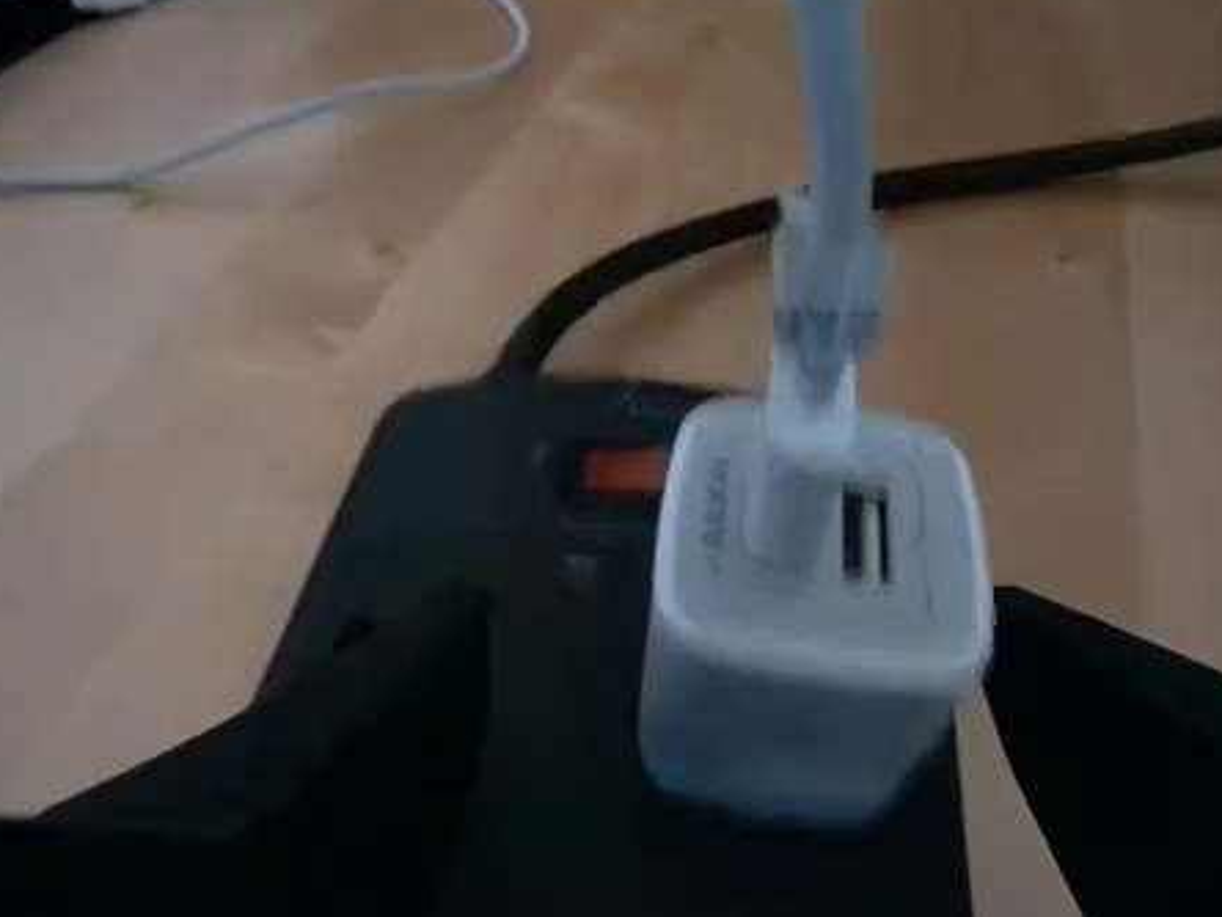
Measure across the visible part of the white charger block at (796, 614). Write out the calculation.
True size ≈ 3.1 cm
Endpoints: (653, 598), (989, 636)
Size in the image = √((989 − 653)² + (636 − 598)²) = 338 px
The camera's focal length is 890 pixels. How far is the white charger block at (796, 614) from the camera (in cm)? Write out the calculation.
Depth = focal length × true size / size in the image = 890 × 3.1 / 338 = 8.2 cm
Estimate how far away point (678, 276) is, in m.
0.22
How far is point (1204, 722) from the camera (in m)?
0.07
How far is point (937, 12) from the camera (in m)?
0.33
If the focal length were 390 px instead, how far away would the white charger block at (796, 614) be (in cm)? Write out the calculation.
Depth = focal length × true size / size in the image = 390 × 3.1 / 338 = 3.6 cm
